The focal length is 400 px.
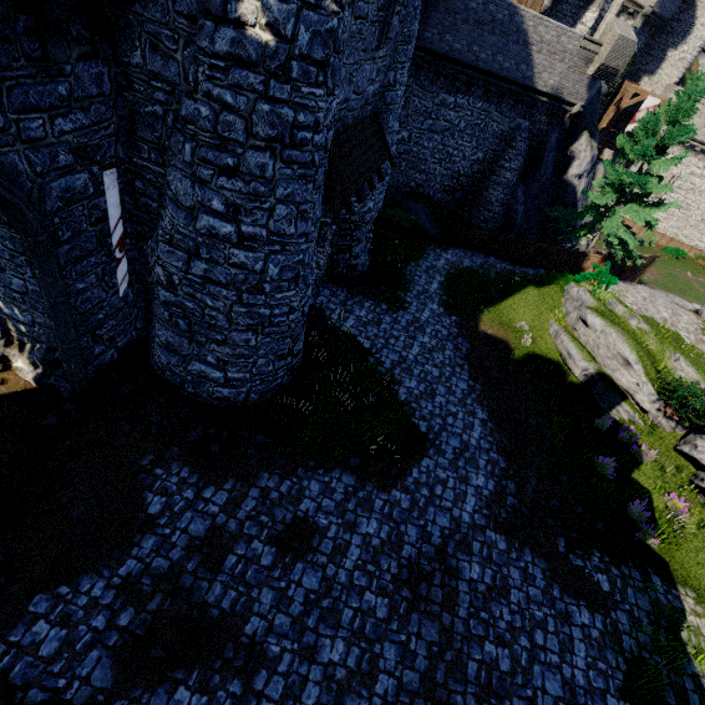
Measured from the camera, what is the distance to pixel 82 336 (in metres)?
9.75

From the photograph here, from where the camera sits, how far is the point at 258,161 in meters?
7.72

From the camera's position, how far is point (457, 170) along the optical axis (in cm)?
2410

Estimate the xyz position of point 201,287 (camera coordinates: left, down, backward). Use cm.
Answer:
(351, -151, -932)

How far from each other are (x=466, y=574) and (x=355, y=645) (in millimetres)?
3281

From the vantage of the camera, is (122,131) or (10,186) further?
(122,131)

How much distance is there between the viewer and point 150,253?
32.4 ft

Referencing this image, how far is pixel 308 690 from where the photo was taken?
24.0ft

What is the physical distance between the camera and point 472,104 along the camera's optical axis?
21643 mm

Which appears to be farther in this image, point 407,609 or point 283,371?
point 283,371

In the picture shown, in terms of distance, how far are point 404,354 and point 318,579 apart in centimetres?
860

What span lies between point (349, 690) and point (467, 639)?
2781 mm

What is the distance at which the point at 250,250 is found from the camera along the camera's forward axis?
8.70 metres

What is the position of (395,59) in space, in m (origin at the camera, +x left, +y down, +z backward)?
(-1.42, -9.61, -13.42)

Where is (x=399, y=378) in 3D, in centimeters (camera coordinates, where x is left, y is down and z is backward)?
(-167, 93, -1416)

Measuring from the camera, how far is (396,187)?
2410cm

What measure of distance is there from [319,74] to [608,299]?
51.8ft

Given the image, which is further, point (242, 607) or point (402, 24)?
point (402, 24)

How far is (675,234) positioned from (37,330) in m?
49.5

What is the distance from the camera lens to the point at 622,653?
9076mm

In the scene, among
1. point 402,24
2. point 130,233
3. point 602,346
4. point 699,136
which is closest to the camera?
point 130,233

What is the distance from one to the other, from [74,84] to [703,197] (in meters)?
47.7

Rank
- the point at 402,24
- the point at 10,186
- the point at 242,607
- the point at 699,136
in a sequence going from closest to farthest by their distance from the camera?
the point at 10,186
the point at 242,607
the point at 402,24
the point at 699,136
